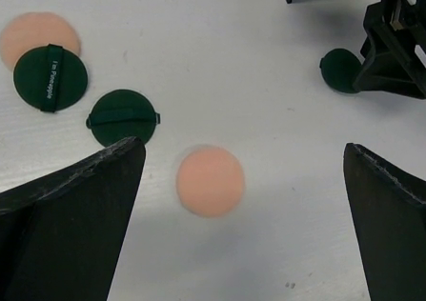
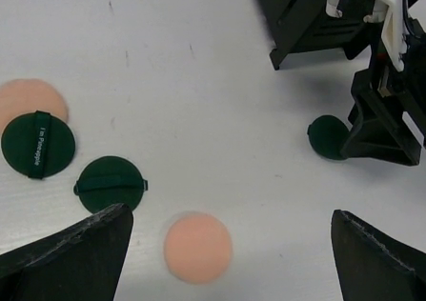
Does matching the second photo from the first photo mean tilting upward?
yes
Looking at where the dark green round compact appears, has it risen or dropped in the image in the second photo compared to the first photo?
dropped
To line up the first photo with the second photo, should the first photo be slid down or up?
down
